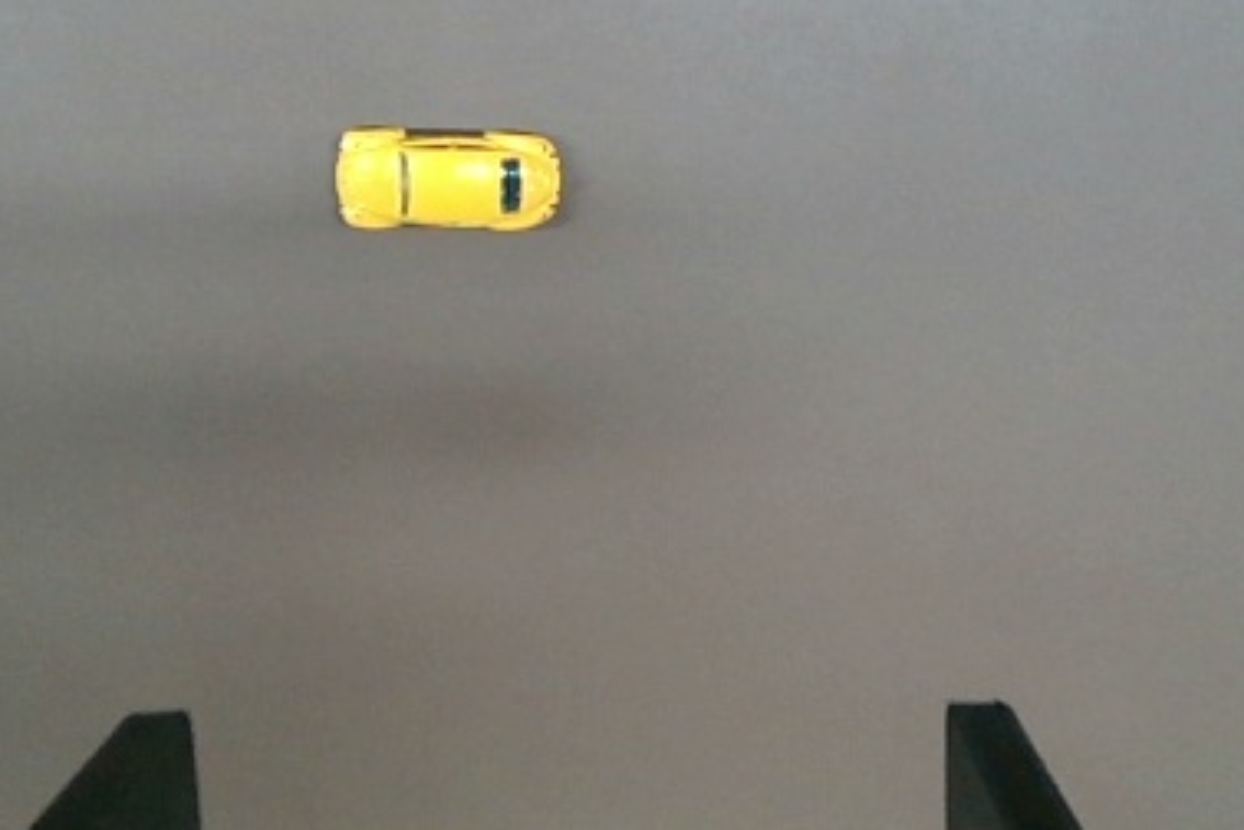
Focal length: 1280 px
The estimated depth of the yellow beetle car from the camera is 0.579 m.
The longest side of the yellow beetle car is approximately 0.102 m.
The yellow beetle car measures 0.042 m across.
